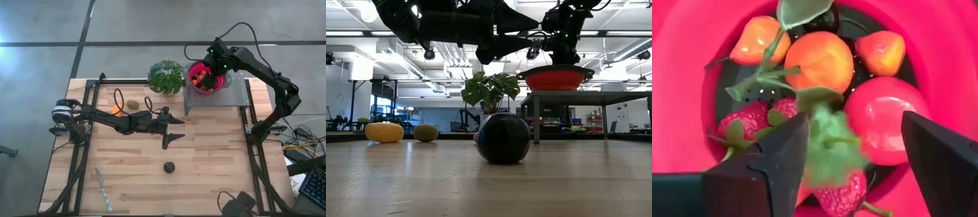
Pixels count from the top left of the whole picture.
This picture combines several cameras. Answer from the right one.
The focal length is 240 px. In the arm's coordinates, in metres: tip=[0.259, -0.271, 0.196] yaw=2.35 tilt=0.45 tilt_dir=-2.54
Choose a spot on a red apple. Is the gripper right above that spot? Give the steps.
Red apple: pixel (879, 116)
Where the gripper would land: (851, 120)
Gap right in the picture: about 0.016 m
Gap up in the picture: about 0.003 m
Picture right, in the arm's axes = (cos(yaw), sin(yaw)) = (cos(2.35), sin(2.35)) = (-0.703, 0.711)
Picture up, in the arm's axes = (-sin(yaw), cos(yaw)) = (-0.711, -0.703)
Move = gap right * picture right + gap up * picture up = 0.016 * (-0.703, 0.711) + 0.003 * (-0.711, -0.703) = (-0.013, 0.009) m
Target = tip + move = (0.259, -0.271) + (-0.013, 0.009) = (0.246, -0.262) m
Length of the move = sqrt((-0.013)^2 + 0.009^2) = 0.016 m
Lined up (within 0.02 m)? 0.016 < 0.02, so yes
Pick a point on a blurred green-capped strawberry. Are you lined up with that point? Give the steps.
Blurred green-capped strawberry: pixel (838, 172)
Where the gripper would land: (851, 120)
Gap right in the picture: about -0.008 m
Gap up in the picture: about -0.028 m
Picture right, in the arm's axes = (cos(yaw), sin(yaw)) = (cos(2.35), sin(2.35)) = (-0.703, 0.711)
Picture up, in the arm's axes = (-sin(yaw), cos(yaw)) = (-0.711, -0.703)
Move = gap right * picture right + gap up * picture up = -0.008 * (-0.703, 0.711) + (-0.028) * (-0.711, -0.703) = (0.026, 0.014) m
Target = tip + move = (0.259, -0.271) + (0.026, 0.014) = (0.285, -0.257) m
Length of the move = sqrt(0.026^2 + 0.014^2) = 0.030 m
Lined up (within 0.02 m)? 0.030 >= 0.02, so no
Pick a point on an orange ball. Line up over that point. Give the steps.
Orange ball: pixel (821, 61)
Where the gripper would land: (851, 120)
Gap right in the picture: about -0.018 m
Gap up in the picture: about 0.033 m
Picture right, in the arm's axes = (cos(yaw), sin(yaw)) = (cos(2.35), sin(2.35)) = (-0.703, 0.711)
Picture up, in the arm's axes = (-sin(yaw), cos(yaw)) = (-0.711, -0.703)
Move = gap right * picture right + gap up * picture up = -0.018 * (-0.703, 0.711) + 0.033 * (-0.711, -0.703) = (-0.011, -0.036) m
Target = tip + move = (0.259, -0.271) + (-0.011, -0.036) = (0.248, -0.307) m
Length of the move = sqrt((-0.011)^2 + (-0.036)^2) = 0.038 m
Lined up before the move (within 0.02 m)? 0.038 >= 0.02, so no
